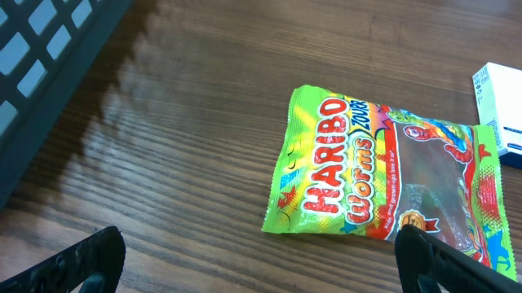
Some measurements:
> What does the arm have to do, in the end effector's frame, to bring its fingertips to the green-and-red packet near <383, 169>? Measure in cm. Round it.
It's 9 centimeters to the right, 2 centimeters down and 9 centimeters forward in the gripper's frame.
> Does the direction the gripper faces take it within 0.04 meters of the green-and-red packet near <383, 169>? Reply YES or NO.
NO
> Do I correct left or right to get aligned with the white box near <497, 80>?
right
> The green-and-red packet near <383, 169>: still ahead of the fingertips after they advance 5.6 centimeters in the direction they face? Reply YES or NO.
YES
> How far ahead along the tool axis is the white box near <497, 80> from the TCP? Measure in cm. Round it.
I'd say 19 centimeters.
